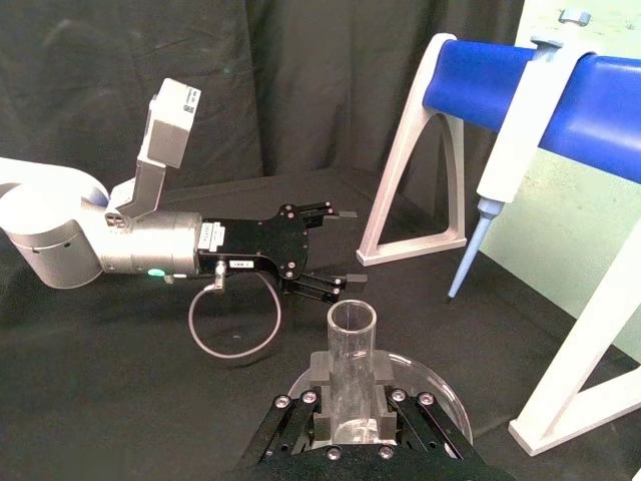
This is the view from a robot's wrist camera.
<question>Say which is nearer to the lens: the spot at x=78, y=227 or the test tube at x=351, y=366.</question>
<answer>The test tube at x=351, y=366.</answer>
<question>In terms of distance to the camera, which is greater: the spot at x=492, y=52 or the spot at x=460, y=343?</question>
<answer>The spot at x=460, y=343.</answer>
<question>Which sits closer to the camera, the spot at x=423, y=186 or the spot at x=589, y=281, in this frame?</question>
<answer>The spot at x=589, y=281.</answer>
<question>Can you tell how far the spot at x=362, y=86 is from the camera?</question>
<answer>75.5 cm.</answer>
<question>What is the true 3D distance from the test tube at x=351, y=366 to the spot at x=78, y=227?</question>
<answer>27.3 cm.</answer>
<question>I want to know how far the spot at x=491, y=102 is from the camera.</question>
<answer>35.2 cm.</answer>
